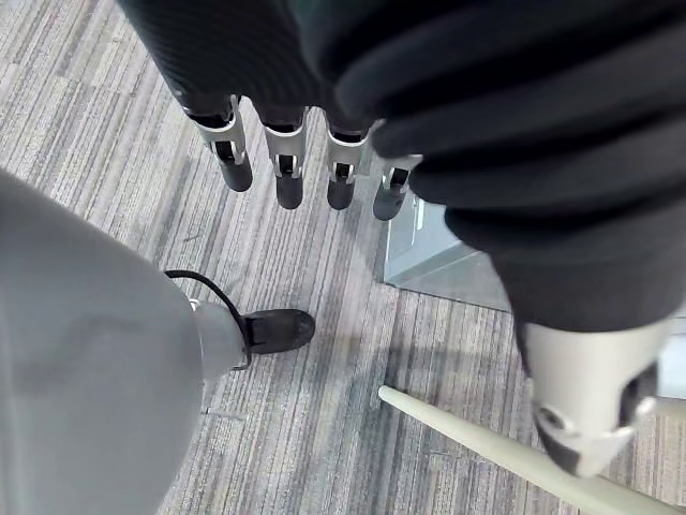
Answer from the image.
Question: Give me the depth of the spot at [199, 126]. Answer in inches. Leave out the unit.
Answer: 4.5

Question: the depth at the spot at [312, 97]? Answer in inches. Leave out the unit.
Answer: 3.1

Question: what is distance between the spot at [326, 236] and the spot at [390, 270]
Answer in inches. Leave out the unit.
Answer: 5.0

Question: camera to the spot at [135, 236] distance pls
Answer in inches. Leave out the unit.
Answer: 19.8

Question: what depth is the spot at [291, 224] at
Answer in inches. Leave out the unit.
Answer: 21.9

